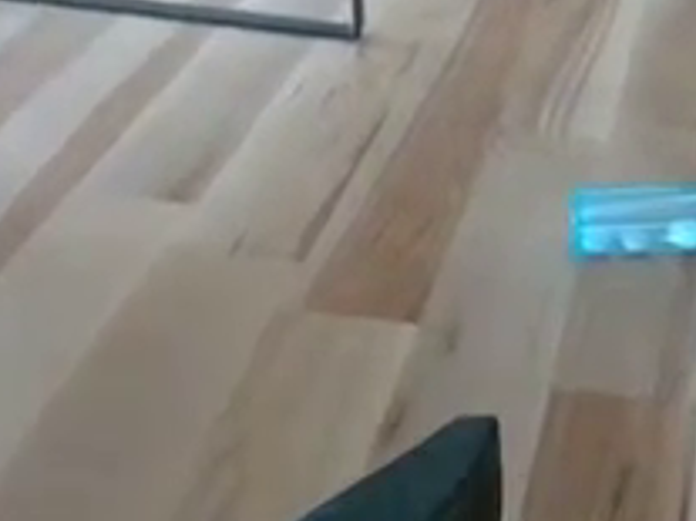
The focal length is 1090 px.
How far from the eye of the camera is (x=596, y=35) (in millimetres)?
481

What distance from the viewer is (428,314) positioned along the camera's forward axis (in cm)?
34.5

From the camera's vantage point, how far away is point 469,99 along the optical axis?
44.5 cm

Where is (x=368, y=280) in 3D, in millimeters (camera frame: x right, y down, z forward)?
(8, 7, 359)

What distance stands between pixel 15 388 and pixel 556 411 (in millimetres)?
151

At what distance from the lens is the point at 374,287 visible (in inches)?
14.07

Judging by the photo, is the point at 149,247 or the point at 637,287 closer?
the point at 637,287

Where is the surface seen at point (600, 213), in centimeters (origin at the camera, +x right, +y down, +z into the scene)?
(8.3, -1.6, 35.5)

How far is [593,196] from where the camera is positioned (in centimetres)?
35.9

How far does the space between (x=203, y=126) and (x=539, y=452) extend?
0.205 m

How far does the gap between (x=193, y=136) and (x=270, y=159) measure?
34 mm

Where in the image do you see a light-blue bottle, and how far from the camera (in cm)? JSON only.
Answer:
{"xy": [670, 220], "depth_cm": 35.3}

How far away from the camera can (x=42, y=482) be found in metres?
0.308

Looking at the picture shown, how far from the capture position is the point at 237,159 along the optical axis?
1.383 ft

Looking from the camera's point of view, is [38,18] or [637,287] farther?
[38,18]

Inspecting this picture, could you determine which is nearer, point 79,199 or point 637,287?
point 637,287

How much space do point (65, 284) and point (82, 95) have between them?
0.383 feet

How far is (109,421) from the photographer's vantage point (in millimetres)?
322
